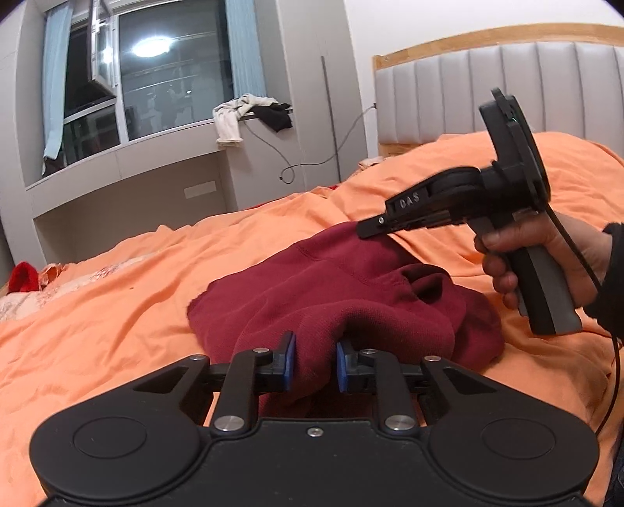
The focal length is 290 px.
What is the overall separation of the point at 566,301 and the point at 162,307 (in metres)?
0.48

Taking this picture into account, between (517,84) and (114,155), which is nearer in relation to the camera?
(517,84)

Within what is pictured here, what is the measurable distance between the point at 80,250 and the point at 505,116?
263.4cm

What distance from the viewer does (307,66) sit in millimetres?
1668

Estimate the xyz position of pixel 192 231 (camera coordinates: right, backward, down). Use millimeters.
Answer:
(-523, -1123, -162)

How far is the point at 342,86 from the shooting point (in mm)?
1829

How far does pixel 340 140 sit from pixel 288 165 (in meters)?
0.45

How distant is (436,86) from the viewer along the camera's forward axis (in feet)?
3.46

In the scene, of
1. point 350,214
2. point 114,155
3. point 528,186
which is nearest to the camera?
point 528,186

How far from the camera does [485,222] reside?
0.702ft

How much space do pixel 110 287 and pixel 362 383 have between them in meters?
0.57

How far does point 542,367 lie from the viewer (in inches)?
7.72

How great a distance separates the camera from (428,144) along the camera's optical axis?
0.64 m

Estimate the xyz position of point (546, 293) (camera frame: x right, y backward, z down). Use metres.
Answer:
(0.181, -0.180, 0.019)

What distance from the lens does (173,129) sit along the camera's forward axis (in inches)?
57.98

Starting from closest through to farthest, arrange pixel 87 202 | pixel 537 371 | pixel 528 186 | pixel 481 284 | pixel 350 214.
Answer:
pixel 528 186, pixel 537 371, pixel 481 284, pixel 350 214, pixel 87 202

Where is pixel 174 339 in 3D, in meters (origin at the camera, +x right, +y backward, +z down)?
(-0.177, -0.319, 0.085)

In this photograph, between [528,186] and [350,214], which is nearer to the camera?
[528,186]

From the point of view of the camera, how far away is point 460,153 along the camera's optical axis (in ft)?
1.82

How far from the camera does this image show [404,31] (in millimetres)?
1303

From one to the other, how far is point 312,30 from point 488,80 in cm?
142.8

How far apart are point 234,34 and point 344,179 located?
1.56 metres

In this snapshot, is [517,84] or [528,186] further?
[517,84]
